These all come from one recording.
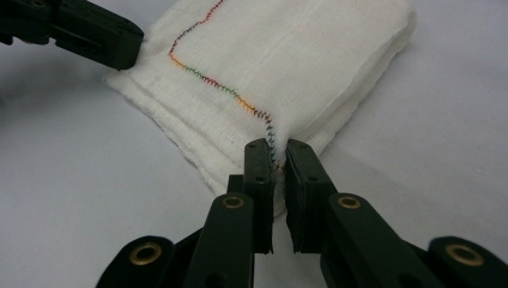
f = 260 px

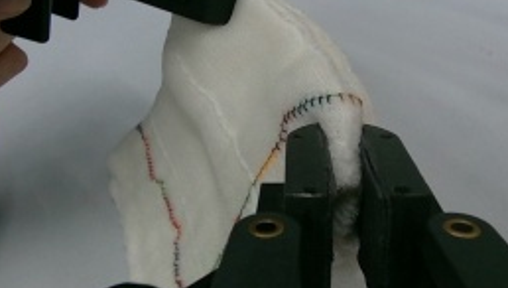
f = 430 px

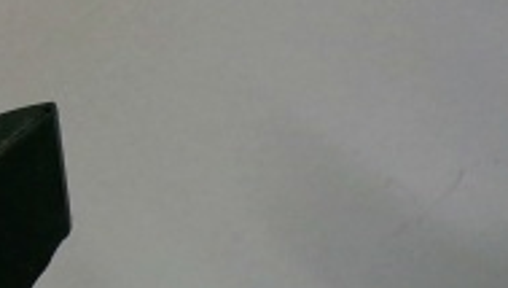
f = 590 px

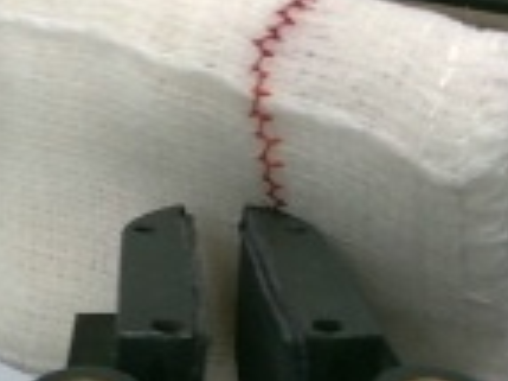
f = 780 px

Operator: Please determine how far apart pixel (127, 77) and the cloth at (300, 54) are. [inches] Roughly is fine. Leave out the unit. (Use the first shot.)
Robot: 5
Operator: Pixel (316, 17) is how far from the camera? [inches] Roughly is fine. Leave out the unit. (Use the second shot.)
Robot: 12
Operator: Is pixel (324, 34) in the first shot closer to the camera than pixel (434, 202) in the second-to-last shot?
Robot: Yes.
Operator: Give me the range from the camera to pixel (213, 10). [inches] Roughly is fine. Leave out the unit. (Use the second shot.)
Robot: 7
